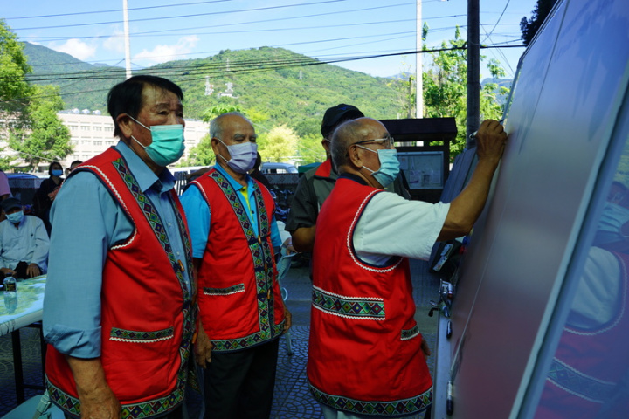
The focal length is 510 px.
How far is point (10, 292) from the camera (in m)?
3.59
